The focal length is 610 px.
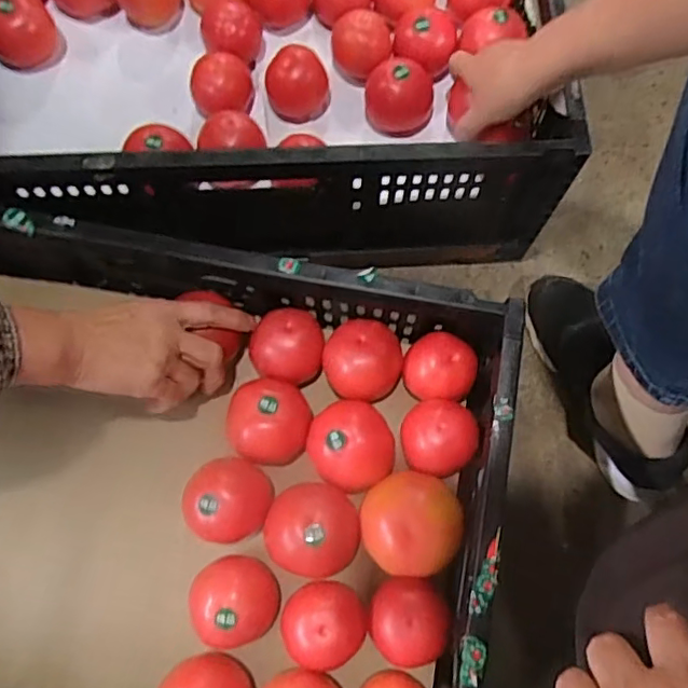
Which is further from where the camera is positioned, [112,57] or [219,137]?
[112,57]

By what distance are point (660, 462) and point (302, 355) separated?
37.9 centimetres

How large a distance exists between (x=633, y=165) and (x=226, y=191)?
0.533m

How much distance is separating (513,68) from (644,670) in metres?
0.451

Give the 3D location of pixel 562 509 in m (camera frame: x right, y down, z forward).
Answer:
(0.239, 0.181, 0.650)

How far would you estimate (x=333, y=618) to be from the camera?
45.8 centimetres

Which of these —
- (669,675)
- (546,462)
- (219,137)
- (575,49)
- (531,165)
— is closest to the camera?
(669,675)

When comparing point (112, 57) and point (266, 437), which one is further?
point (112, 57)

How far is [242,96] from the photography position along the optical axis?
0.642 m

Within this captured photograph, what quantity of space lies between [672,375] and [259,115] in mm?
499

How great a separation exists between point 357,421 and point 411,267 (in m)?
0.289

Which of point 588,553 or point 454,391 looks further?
point 588,553

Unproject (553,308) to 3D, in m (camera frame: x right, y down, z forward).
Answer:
(0.237, -0.039, 0.679)

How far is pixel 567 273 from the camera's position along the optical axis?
2.444 ft

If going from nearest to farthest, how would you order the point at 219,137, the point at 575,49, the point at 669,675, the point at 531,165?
the point at 669,675
the point at 575,49
the point at 531,165
the point at 219,137

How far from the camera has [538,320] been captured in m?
0.698

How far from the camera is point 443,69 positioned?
0.657 metres

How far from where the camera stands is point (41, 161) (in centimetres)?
52.3

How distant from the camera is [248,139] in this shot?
607 millimetres

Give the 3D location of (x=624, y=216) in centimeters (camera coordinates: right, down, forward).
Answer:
(36.1, -16.4, 77.0)

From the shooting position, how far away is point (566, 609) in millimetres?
627

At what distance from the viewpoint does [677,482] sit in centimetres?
58.8

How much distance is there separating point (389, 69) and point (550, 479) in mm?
470
